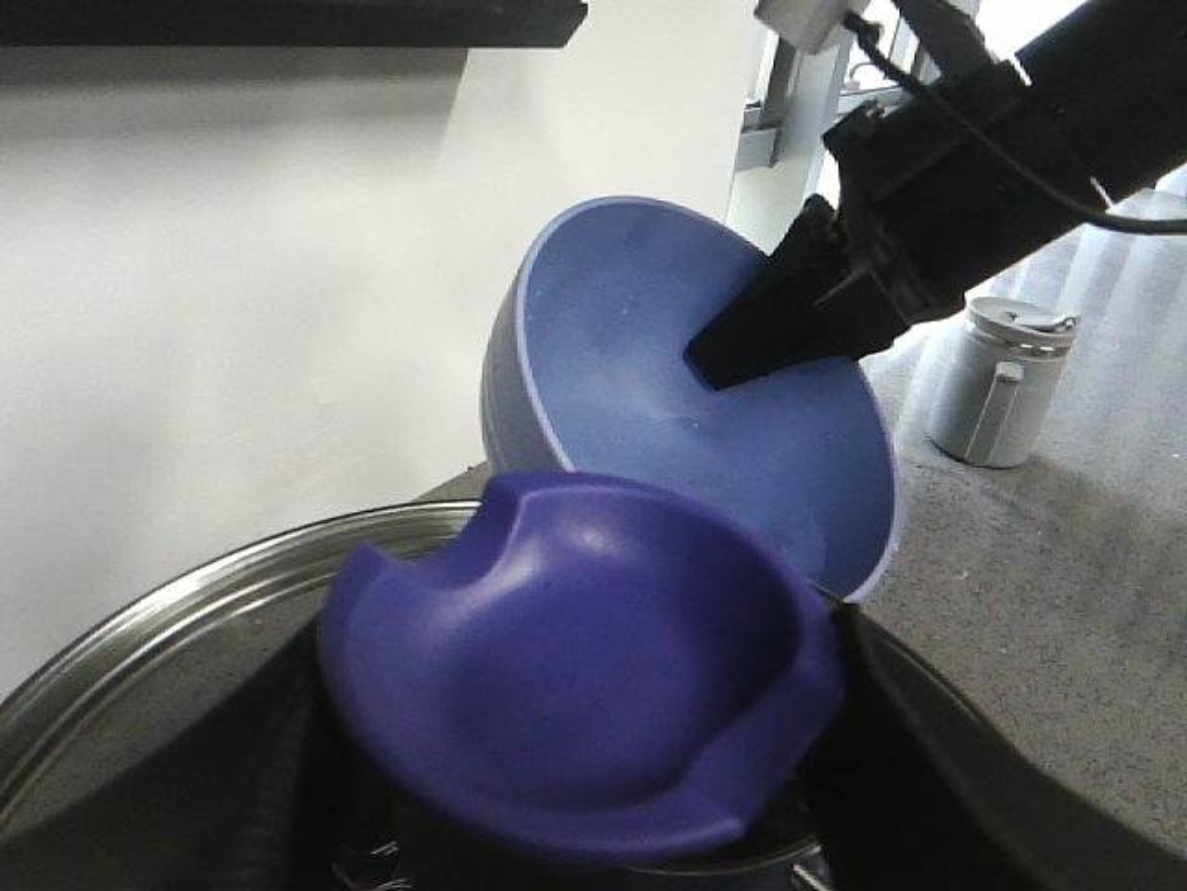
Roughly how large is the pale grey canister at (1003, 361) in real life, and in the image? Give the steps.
Real size ~ 13.9 cm
Opposite edges: (967, 460), (1025, 304)
Apparent size = sqrt((1025 - 967)**2 + (460 - 304)**2) = 166 px
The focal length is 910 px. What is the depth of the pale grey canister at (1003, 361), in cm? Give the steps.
Distance from the camera = focal length * real size / apparent size = 910 * 13.9 / 166 = 76.2 cm
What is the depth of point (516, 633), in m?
0.107
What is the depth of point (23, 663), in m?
0.421
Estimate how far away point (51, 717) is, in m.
0.212
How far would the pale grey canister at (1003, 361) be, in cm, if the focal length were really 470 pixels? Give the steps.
Distance from the camera = focal length * real size / apparent size = 470 * 13.9 / 166 = 39.4 cm
